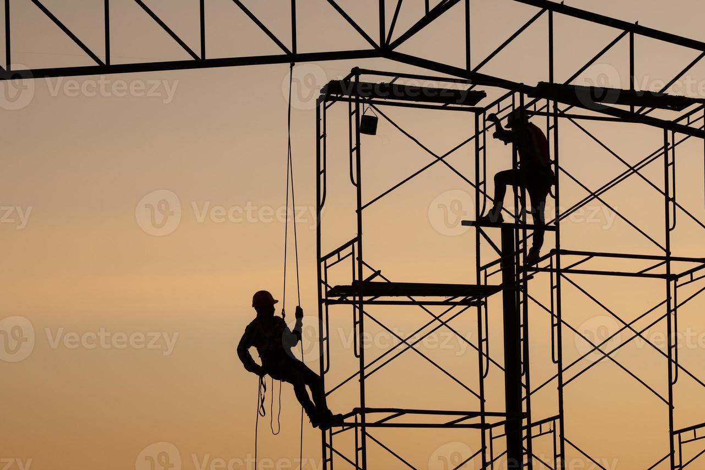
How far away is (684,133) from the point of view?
19889 millimetres

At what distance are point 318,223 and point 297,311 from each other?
176 centimetres

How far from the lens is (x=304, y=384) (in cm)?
1857

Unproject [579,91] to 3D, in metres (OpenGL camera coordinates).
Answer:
(3.19, 2.01, -19.09)

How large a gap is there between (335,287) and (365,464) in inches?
94.6

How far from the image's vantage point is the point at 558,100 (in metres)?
19.2

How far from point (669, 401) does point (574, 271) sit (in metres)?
2.28

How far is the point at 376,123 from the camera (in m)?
19.1

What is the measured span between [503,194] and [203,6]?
5.34 m

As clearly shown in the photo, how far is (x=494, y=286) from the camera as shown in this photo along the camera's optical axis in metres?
19.2

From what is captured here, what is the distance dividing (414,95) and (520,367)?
4.27 m

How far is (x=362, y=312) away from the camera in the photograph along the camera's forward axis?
1822 centimetres

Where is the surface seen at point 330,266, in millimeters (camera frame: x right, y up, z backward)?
(-306, -435, -18844)

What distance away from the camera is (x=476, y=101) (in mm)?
20616

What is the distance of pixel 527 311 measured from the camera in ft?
63.6

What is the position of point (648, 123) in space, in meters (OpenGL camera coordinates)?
(4.26, 1.60, -19.60)

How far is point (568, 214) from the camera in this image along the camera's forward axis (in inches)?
770

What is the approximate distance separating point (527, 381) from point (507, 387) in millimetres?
1339
